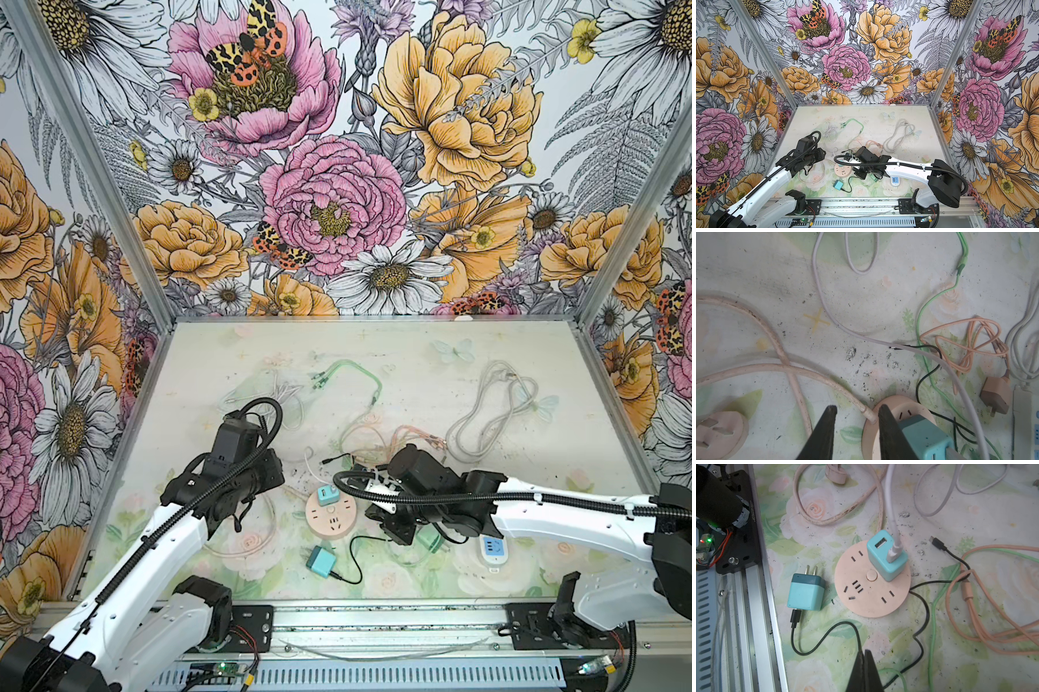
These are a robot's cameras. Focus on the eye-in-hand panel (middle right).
1. How far ahead of the fingertips, along the approach axis, is the tan charger at (997, 396)?
a. 122mm b. 56mm
a.
2. What's the lateral misalignment of the tan charger at (997, 396) relative to the jaws?
a. left by 244mm b. right by 244mm
b.
